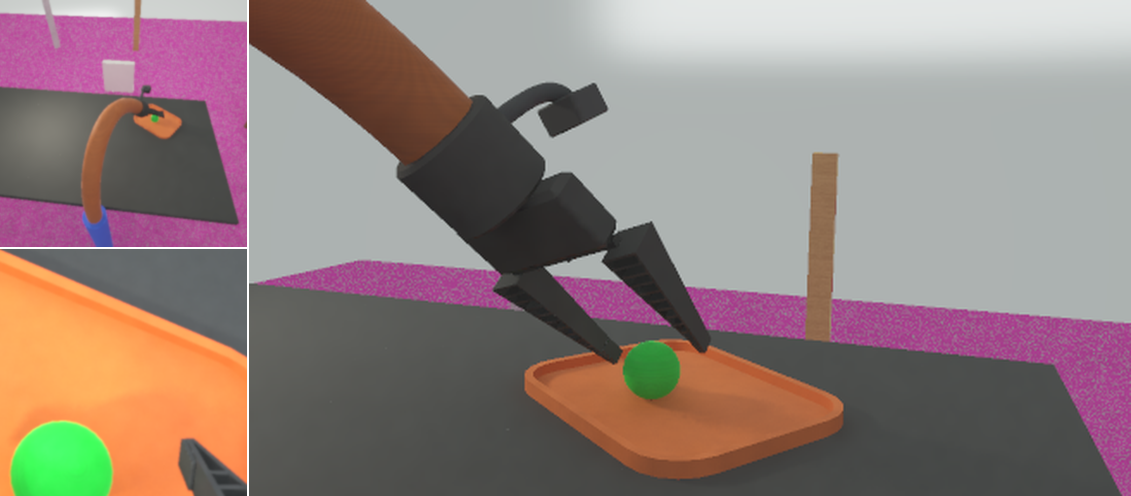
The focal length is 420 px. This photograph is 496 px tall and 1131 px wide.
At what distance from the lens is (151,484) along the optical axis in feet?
0.738

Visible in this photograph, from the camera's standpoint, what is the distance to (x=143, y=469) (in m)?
0.226

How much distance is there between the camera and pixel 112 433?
22.6 cm

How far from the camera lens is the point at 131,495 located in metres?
0.219

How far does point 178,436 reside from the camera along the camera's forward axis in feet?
0.791

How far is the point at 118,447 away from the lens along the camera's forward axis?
224mm
